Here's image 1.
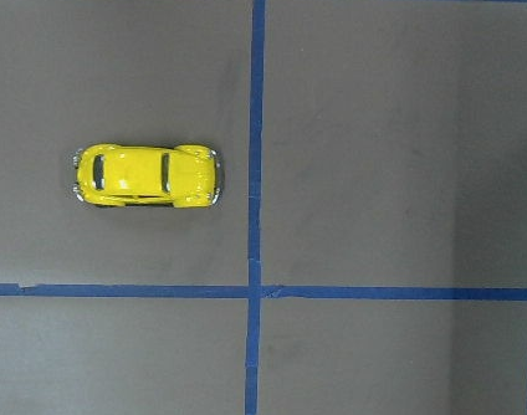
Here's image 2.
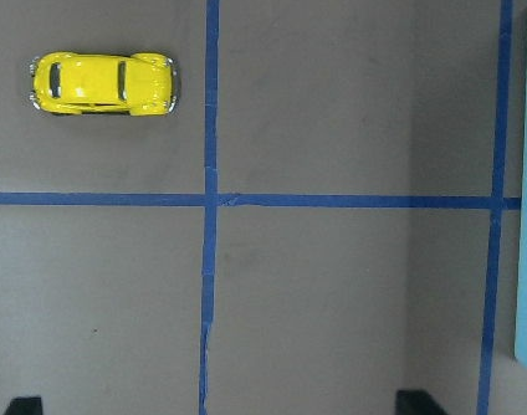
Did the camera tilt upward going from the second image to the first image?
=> yes
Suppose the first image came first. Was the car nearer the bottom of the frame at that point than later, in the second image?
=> yes
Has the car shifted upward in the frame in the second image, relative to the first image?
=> yes
